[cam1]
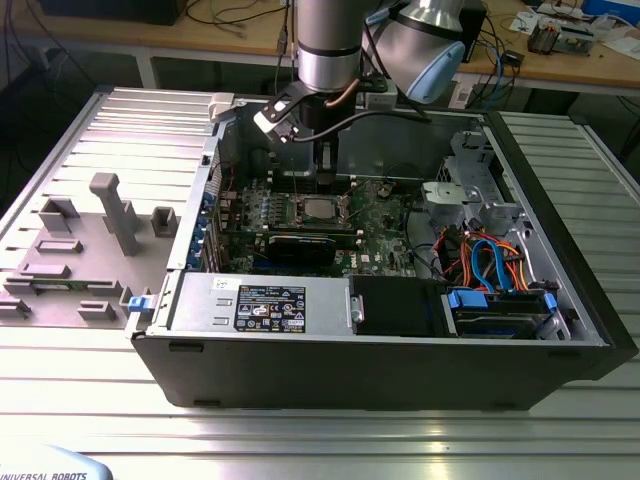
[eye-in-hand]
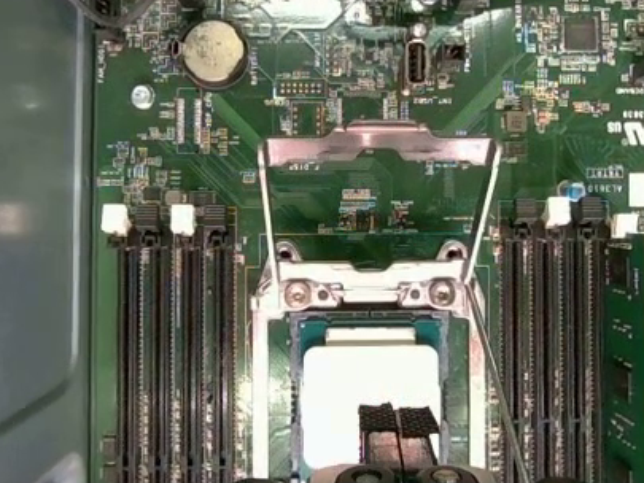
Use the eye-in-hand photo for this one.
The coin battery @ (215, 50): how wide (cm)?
2.3 cm
